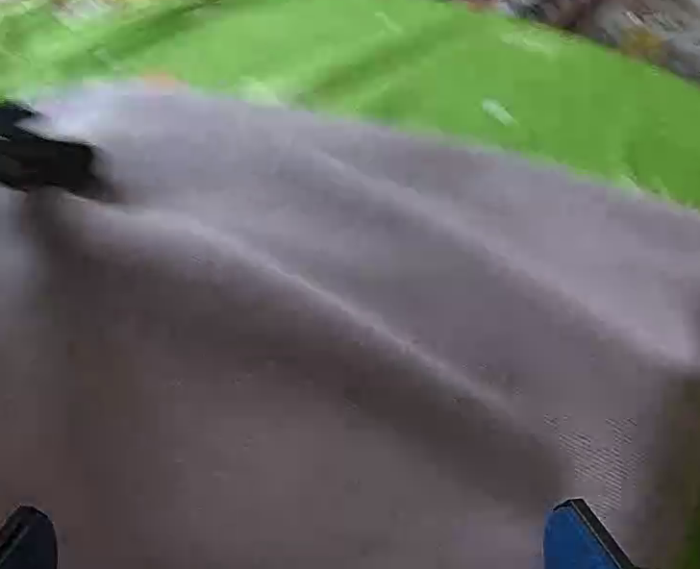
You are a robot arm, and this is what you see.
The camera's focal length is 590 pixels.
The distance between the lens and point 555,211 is 0.19 m.
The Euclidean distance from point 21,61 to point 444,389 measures 0.45 m.
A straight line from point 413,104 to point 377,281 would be 0.20 m long.
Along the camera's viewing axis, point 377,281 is 0.16 m out.
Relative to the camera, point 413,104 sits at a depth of 0.33 m.
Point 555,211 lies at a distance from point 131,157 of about 0.15 m.
